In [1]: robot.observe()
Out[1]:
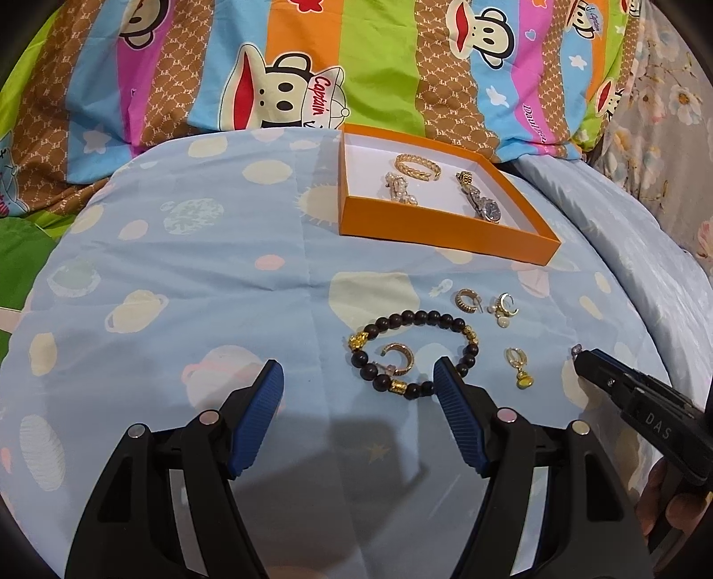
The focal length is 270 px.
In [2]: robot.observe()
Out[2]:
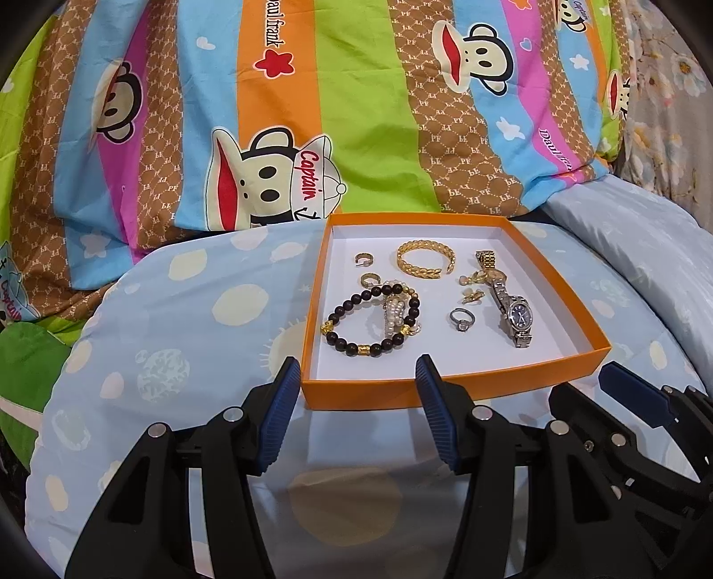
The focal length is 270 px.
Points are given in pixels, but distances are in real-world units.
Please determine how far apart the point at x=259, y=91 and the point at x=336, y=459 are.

18.2 inches

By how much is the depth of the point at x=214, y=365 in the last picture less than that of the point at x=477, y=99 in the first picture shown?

10.0 inches

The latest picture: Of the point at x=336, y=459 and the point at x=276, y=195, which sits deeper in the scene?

the point at x=276, y=195

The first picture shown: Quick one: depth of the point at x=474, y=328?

6.3 inches

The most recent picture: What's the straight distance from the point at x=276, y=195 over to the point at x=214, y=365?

10.3 inches

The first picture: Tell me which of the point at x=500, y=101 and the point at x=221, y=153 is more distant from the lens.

the point at x=500, y=101

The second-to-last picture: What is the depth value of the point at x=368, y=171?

10.9 inches

